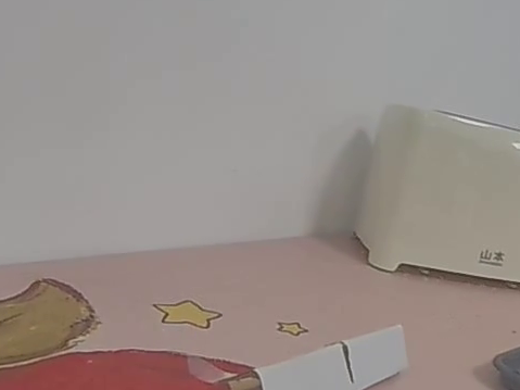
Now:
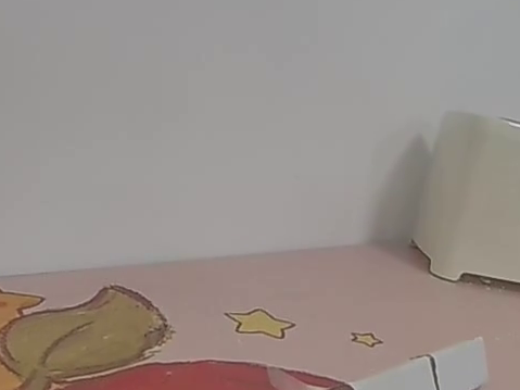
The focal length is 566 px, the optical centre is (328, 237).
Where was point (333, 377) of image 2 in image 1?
[250, 364]
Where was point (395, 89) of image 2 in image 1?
[335, 84]
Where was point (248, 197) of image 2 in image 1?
[184, 191]
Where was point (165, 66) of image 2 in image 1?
[97, 64]
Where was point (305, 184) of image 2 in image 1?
[243, 178]
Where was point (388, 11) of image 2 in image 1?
[326, 6]
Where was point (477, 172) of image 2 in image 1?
[413, 164]
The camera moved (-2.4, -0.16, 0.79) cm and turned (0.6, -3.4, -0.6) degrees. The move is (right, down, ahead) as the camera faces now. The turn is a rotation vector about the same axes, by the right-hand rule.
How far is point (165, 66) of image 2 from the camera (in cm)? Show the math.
Match in image 1: (97, 64)
Lens distortion: too large to triangulate
Estimated depth ≈ 34.0 cm
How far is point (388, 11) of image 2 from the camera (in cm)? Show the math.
Match in image 1: (326, 6)
Lens distortion: too large to triangulate
Estimated depth ≈ 49.2 cm
